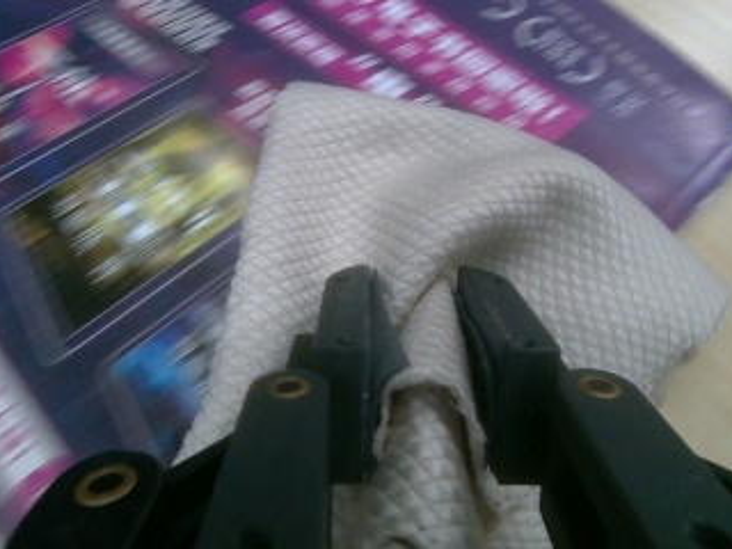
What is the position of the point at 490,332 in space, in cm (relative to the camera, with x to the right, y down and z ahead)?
(1.9, 0.9, 7.6)

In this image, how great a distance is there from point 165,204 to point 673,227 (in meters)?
0.136

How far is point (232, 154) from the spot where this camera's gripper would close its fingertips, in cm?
6.0

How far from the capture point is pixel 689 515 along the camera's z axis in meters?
0.046

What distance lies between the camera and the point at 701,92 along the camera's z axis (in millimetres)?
156

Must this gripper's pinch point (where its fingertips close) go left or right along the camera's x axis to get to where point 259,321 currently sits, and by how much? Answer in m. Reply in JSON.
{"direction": "left", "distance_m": 0.029}

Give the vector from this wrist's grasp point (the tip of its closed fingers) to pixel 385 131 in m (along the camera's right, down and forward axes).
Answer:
(-0.005, -0.039, 0.001)

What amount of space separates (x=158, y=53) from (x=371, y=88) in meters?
0.061

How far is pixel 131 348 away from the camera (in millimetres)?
107

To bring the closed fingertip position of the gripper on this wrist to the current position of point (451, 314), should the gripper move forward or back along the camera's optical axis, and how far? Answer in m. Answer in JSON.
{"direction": "back", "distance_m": 0.024}

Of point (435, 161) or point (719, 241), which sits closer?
point (435, 161)

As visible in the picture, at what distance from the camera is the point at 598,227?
0.323ft

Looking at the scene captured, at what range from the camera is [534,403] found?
0.071 metres

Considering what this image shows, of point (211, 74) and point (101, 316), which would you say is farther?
point (211, 74)

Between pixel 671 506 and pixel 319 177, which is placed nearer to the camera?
pixel 671 506

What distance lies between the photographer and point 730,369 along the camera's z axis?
4.97 inches

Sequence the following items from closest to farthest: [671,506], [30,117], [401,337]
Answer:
[671,506]
[401,337]
[30,117]

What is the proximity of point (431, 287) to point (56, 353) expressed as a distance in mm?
81

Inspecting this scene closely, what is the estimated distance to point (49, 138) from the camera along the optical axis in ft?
0.415

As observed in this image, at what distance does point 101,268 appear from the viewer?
0.374 feet

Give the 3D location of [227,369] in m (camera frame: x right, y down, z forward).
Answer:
(-0.025, 0.017, 0.091)

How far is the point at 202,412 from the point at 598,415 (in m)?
0.069

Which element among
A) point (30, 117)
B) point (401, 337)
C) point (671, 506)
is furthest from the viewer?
point (30, 117)

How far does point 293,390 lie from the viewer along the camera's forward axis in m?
0.068

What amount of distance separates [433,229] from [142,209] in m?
0.073

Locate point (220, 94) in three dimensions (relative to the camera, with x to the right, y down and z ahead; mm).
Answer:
(-40, -49, 136)
